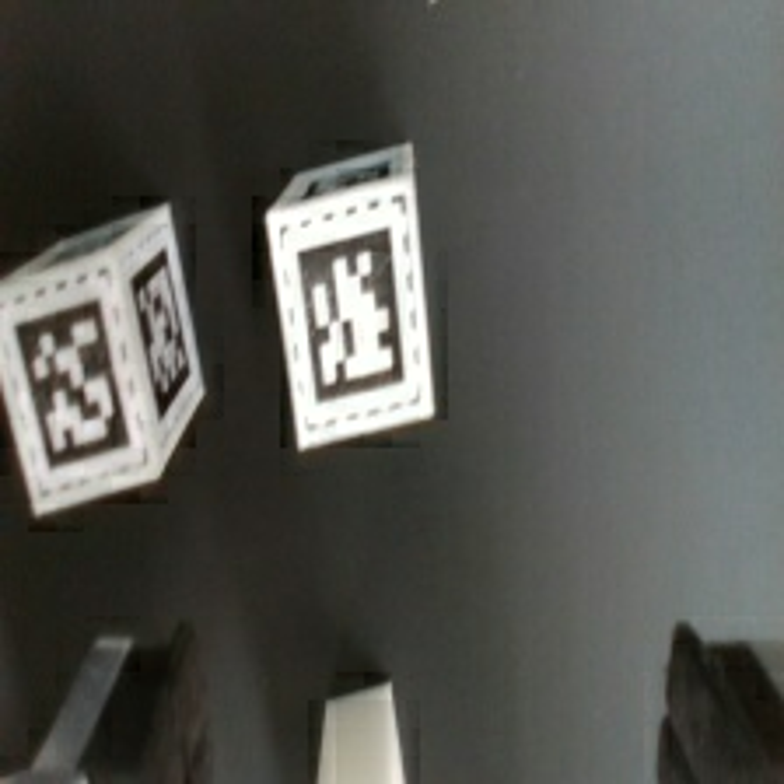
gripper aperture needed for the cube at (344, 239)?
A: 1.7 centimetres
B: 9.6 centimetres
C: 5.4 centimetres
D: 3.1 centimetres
D
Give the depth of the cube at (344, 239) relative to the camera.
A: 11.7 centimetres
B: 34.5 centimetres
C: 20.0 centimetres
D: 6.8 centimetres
A
